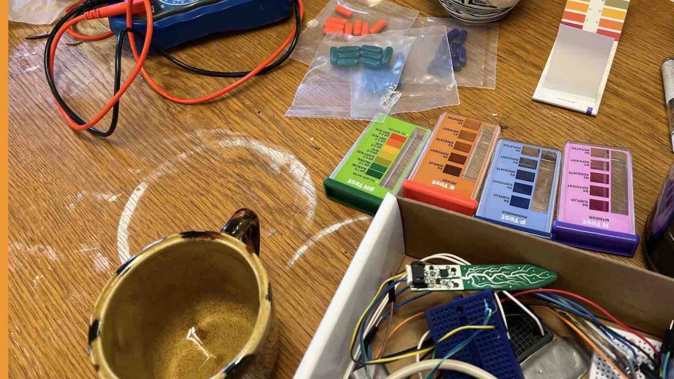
- Compute the depth of the ceramic mug at (188, 320) in camera coordinates.
1) 88 centimetres 2) 42 centimetres
- 2
- How far does the cardboard box at (491, 245) lie from the point of view of this shot?
1) 12 centimetres 2) 43 centimetres 3) 23 centimetres
- 2
- What's the distance to the red probe lead wire at (144, 53) from the camera position?
1) 114 centimetres 2) 54 centimetres
- 2
